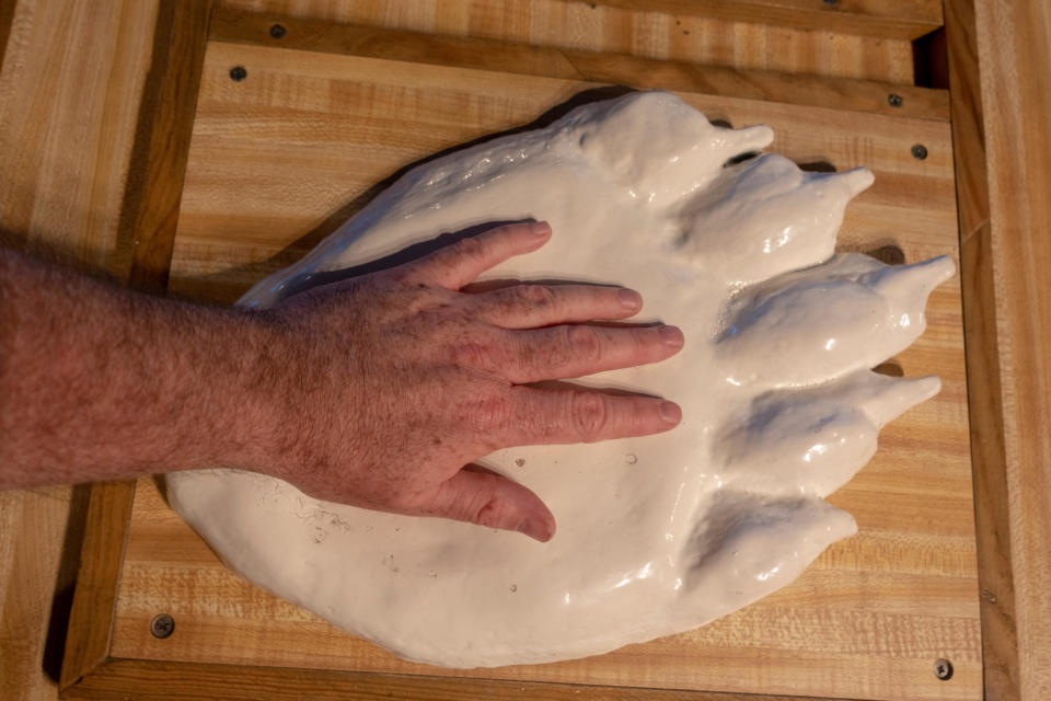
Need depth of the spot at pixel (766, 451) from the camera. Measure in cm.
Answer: 44.6 centimeters
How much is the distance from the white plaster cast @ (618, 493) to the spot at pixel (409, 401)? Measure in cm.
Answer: 10.2 centimeters
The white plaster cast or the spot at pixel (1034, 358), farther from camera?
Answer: the spot at pixel (1034, 358)
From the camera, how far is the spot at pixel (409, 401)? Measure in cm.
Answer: 41.0 centimeters
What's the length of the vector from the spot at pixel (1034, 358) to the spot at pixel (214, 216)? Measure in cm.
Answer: 43.7 centimeters
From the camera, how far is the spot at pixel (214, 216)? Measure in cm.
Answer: 51.4 centimeters
